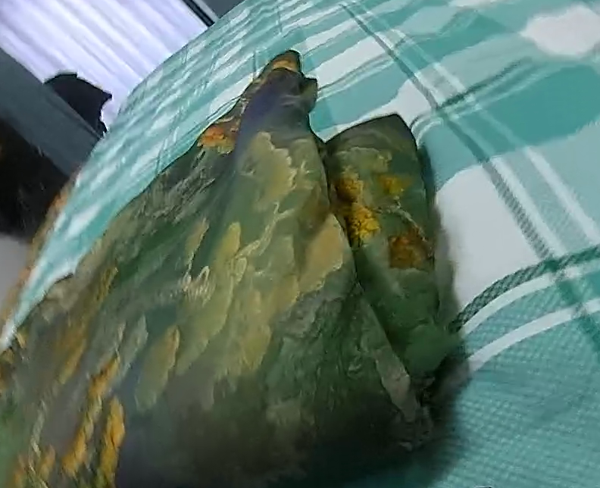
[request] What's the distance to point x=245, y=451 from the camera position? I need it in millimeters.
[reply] 138mm or so.
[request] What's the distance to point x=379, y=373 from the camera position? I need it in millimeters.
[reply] 128mm or so.
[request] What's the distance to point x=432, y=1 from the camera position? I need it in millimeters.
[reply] 444mm or so.
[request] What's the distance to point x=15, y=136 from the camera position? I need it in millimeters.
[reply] 2044mm or so.
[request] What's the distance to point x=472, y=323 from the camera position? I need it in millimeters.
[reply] 147mm or so.
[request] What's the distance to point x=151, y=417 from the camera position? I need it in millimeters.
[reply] 159mm or so.
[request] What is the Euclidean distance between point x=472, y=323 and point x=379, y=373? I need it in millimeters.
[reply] They're about 42mm apart.
